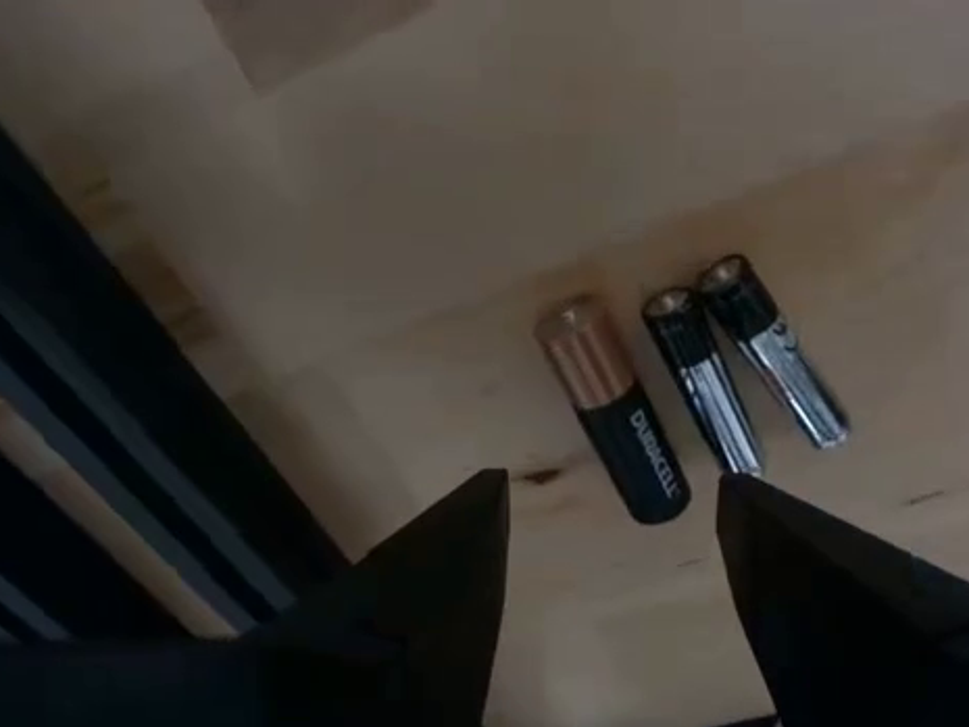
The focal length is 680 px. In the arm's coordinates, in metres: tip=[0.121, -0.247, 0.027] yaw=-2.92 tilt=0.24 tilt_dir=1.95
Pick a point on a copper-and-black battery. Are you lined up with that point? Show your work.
Copper-and-black battery: at (574, 332)
Spot straight below the gripper: (597, 414)
Gap right in the image ≈ -0.005 m
Gap up in the image ≈ 0.016 m
Image right, in the arm's axes = (cos(yaw), sin(yaw)) = (cos(-2.92), sin(-2.92)) = (-0.976, -0.220)
Image up, in the arm's axes = (-sin(yaw), cos(yaw)) = (0.220, -0.976)
Move = gap right × image right + gap up × image up = -0.005 × (-0.976, -0.220) + 0.016 × (0.220, -0.976) = (0.008, -0.015) m
Goal = tip + move = (0.121, -0.247) + (0.008, -0.015) = (0.129, -0.262) m
Length of the move = √(0.008² + (-0.015)²) = 0.017 m
Lined up (within 0.02 m)? 0.017 < 0.02, so yes
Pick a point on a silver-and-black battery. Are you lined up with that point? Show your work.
Silver-and-black battery: at (736, 294)
Spot straight below the gripper: (597, 414)
Gap right in the image ≈ 0.025 m
Gap up in the image ≈ 0.023 m
Image right, in the arm's axes = (cos(yaw), sin(yaw)) = (cos(-2.92), sin(-2.92)) = (-0.976, -0.220)
Image up, in the arm's axes = (-sin(yaw), cos(yaw)) = (0.220, -0.976)
Move = gap right × image right + gap up × image up = 0.025 × (-0.976, -0.220) + 0.023 × (0.220, -0.976) = (-0.019, -0.028) m
Goal = tip + move = (0.121, -0.247) + (-0.019, -0.028) = (0.102, -0.275) m
Length of the move = √((-0.019)² + (-0.028)²) = 0.034 m
Lined up (within 0.02 m)? 0.034 ≥ 0.02, so no
